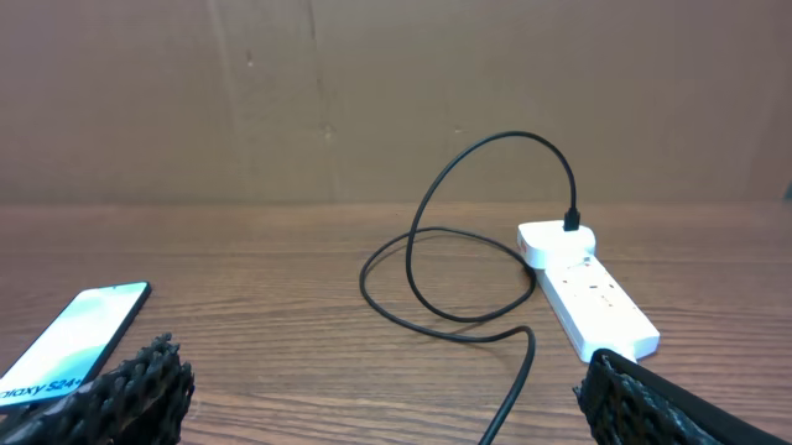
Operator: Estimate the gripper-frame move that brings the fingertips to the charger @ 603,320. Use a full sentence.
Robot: Move the gripper 17.2 cm right, 14.0 cm down and 19.4 cm forward.
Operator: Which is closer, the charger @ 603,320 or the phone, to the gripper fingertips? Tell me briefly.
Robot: The charger sits closer.
